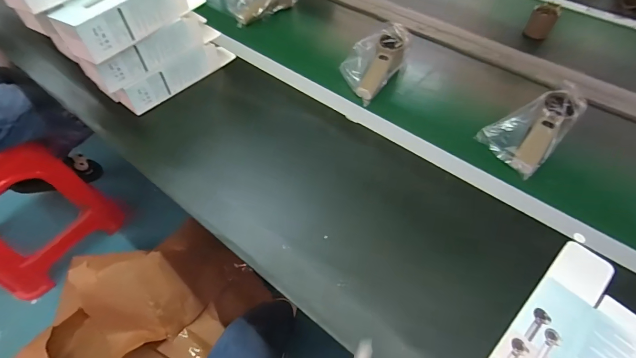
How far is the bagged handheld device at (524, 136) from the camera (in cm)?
57.0
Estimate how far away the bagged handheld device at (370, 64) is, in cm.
66.9
